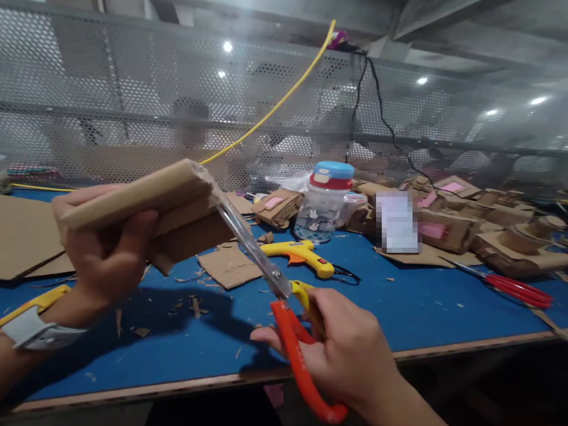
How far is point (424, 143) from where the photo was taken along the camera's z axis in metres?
0.802

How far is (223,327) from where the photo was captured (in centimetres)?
25.3

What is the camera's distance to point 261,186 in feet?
2.540

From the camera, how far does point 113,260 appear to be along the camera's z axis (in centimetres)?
15.3

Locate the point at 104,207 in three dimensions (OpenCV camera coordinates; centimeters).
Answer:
(-11.4, -0.5, 13.1)

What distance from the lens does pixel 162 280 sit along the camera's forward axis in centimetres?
30.7

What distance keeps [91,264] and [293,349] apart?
0.543 feet

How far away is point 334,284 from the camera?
0.365 m

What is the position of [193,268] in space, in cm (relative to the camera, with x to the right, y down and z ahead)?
(-14.1, 11.3, 34.0)

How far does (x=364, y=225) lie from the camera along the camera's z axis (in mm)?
540

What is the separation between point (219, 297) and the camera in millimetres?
293

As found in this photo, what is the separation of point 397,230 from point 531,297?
21.5 centimetres

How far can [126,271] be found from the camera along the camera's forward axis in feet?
0.532

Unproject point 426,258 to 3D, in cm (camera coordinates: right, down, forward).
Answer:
(27.1, 11.6, 47.7)

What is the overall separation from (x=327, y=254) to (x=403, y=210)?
187 mm
